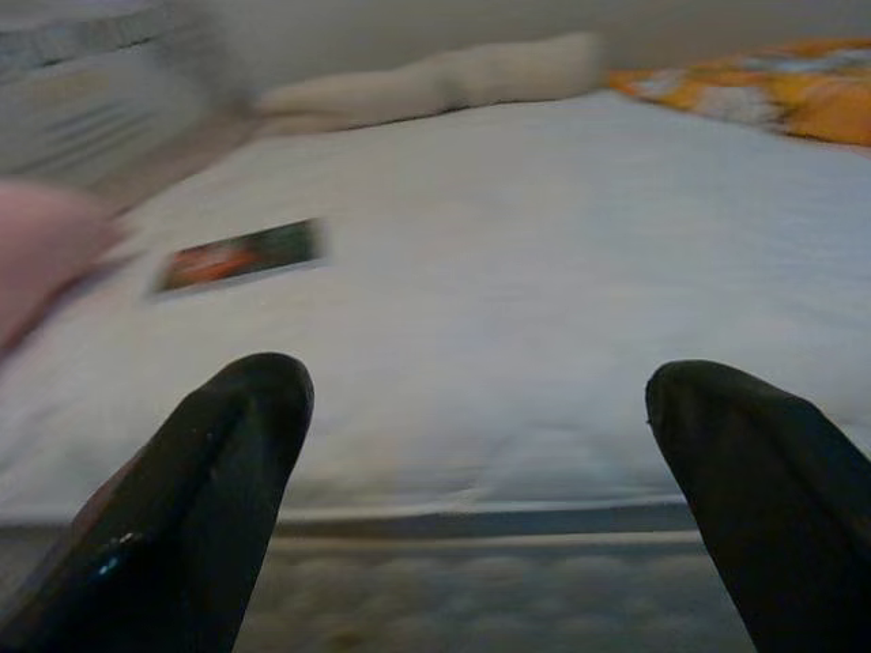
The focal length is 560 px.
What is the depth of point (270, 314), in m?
0.566
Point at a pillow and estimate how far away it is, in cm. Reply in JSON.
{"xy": [806, 89], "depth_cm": 84.4}
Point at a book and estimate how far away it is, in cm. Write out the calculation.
Pixel: (286, 245)
Edge pixels: (160, 275), (321, 237)
Apparent size = sqrt((321 - 160)^2 + (275 - 237)^2) = 165 px
Real size: about 20.2 cm
Depth = focal length * real size / apparent size = 560 * 20.2 / 165 = 68.6 cm
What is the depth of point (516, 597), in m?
0.415
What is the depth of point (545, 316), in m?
0.499
